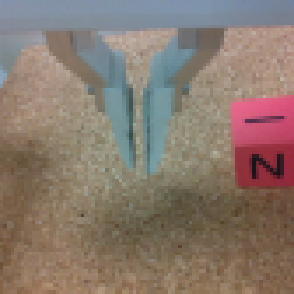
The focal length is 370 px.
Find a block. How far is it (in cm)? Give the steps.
Pixel: (264, 145)
Endpoints: (262, 99), (262, 183)
Size in pixels = 183 - 99 = 84 px
True size ~ 4.6 cm
Distance from the camera = focal length * true size / size in pixels = 370 * 4.6 / 84 = 20.3 cm
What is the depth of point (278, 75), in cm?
26.7
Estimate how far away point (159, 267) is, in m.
0.19
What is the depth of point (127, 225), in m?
0.21
